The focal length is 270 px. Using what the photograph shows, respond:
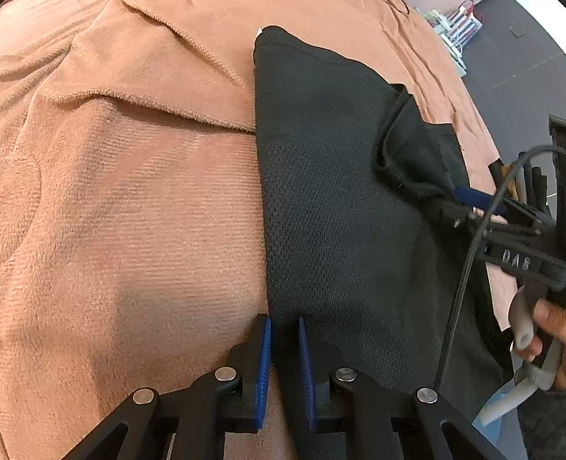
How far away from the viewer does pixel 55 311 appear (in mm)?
63

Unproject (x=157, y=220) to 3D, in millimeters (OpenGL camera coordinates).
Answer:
(-48, 5, -95)

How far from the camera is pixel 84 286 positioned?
0.073 metres

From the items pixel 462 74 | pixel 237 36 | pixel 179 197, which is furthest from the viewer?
pixel 462 74

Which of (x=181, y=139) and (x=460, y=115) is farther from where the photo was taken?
(x=460, y=115)

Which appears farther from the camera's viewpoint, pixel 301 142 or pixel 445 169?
pixel 445 169

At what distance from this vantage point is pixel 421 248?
0.582ft

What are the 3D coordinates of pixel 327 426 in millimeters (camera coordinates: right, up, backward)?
(13, -54, -59)

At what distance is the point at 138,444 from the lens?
0.133 feet

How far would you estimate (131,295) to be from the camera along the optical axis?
0.268 ft

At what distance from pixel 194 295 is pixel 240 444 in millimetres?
66

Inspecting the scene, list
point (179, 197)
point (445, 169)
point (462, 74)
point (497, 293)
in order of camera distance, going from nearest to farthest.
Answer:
point (179, 197)
point (445, 169)
point (497, 293)
point (462, 74)

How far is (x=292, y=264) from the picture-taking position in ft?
0.388

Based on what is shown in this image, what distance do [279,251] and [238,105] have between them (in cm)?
8.2

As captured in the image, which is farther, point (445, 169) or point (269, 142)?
point (445, 169)

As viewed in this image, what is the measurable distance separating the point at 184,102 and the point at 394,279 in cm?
15.2

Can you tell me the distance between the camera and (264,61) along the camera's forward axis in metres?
0.139

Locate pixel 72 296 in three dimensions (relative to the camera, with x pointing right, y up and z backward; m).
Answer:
(-0.073, -0.021, -0.069)

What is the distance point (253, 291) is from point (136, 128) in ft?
0.288

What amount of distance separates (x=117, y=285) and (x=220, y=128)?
0.286ft

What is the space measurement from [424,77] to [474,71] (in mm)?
1385

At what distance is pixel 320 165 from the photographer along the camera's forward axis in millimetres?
137

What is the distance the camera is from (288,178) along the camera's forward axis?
126 mm
